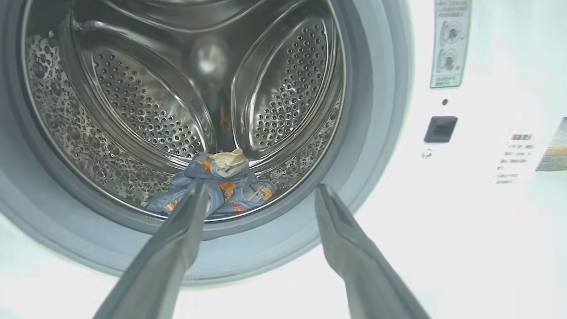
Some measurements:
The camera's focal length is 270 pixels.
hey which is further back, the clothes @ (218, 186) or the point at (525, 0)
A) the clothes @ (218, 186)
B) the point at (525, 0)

A

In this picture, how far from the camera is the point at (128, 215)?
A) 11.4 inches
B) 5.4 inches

A

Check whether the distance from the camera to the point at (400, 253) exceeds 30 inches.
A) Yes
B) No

B

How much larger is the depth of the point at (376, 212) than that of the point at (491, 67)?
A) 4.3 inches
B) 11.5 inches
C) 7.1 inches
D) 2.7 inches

D

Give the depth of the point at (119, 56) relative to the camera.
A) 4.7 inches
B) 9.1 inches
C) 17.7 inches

C

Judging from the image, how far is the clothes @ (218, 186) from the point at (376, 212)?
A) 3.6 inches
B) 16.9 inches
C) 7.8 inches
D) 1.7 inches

C

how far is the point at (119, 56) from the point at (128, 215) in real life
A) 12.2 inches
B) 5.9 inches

A

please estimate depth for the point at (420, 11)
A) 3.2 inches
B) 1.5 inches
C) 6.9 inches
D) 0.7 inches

C

